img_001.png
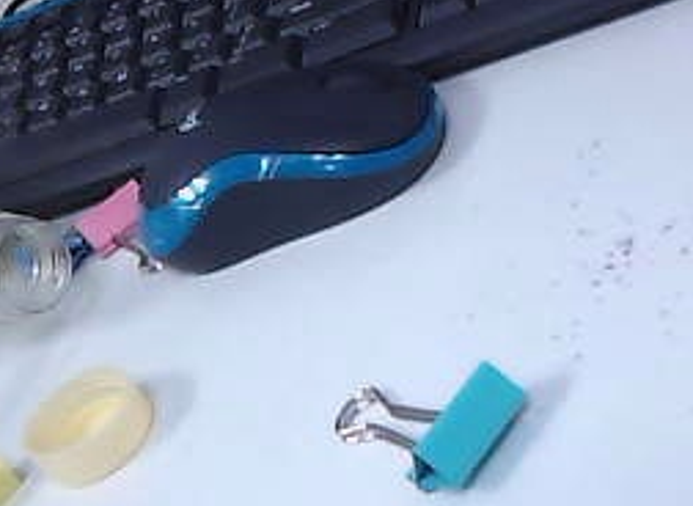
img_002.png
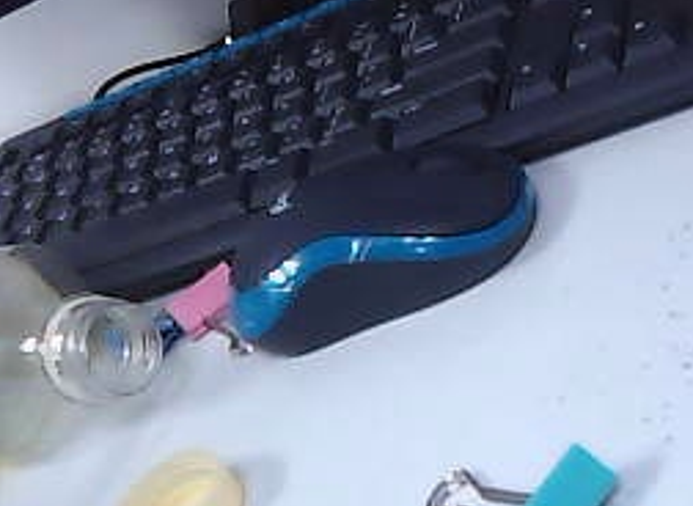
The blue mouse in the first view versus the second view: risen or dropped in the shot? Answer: risen
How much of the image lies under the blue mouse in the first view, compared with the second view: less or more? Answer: more
